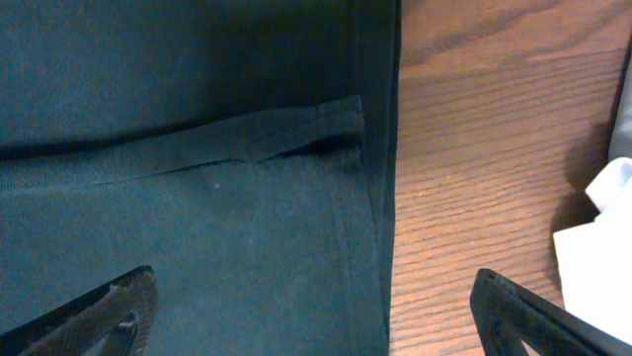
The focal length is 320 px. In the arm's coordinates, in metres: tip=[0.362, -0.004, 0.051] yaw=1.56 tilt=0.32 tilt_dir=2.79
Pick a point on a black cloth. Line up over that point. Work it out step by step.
Black cloth: at (125, 72)
Where the gripper would land: (299, 232)
Offset right in the image ≈ -0.076 m
Offset up in the image ≈ 0.073 m
Image right, in the arm's axes = (cos(yaw), sin(yaw)) = (cos(1.56), sin(1.56)) = (0.011, 1.000)
Image up, in the arm's axes = (-sin(yaw), cos(yaw)) = (-1.000, 0.011)
Move = offset right × image right + offset up × image up = -0.076 × (0.011, 1.000) + 0.073 × (-1.000, 0.011) = (-0.074, -0.075) m
Target = tip + move = (0.362, -0.004) + (-0.074, -0.075) = (0.288, -0.079) m
Distance to move = √((-0.074)² + (-0.075)²) = 0.105 m
Already lined up (within 0.02 m)? 0.105 ≥ 0.02, so no
